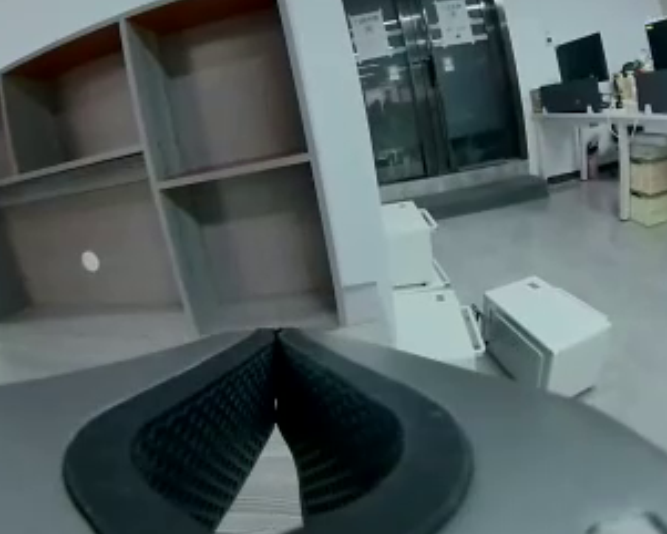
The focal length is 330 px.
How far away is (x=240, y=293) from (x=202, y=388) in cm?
61.3

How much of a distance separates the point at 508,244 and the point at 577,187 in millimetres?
1623

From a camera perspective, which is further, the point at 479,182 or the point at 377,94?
the point at 479,182

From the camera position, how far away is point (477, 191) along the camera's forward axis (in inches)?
124.11

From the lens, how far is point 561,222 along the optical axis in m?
2.517

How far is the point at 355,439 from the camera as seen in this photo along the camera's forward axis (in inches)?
3.41

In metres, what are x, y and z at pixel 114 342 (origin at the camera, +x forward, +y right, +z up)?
(0.553, -0.391, -0.159)

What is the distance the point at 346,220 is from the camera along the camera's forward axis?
61.5cm

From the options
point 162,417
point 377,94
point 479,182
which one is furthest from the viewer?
point 479,182

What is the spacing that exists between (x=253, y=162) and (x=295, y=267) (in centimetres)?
25.0

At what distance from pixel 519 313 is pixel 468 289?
0.789 meters

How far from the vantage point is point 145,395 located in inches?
2.87

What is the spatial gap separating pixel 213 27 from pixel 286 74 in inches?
6.40

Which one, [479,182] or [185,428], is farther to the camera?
[479,182]

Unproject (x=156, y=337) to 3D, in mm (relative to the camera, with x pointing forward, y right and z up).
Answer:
(565, -309, -141)

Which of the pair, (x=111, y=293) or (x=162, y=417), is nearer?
(x=162, y=417)

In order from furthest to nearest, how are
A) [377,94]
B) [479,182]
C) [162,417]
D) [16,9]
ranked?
[479,182] > [377,94] > [16,9] > [162,417]

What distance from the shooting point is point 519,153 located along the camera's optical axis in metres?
3.275

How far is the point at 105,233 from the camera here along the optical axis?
0.615 metres

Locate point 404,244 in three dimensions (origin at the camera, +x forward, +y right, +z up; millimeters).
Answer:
(1457, 304, 89)

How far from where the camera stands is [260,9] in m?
0.448

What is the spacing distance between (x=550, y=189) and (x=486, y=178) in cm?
74.0

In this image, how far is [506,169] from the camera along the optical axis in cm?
327.3
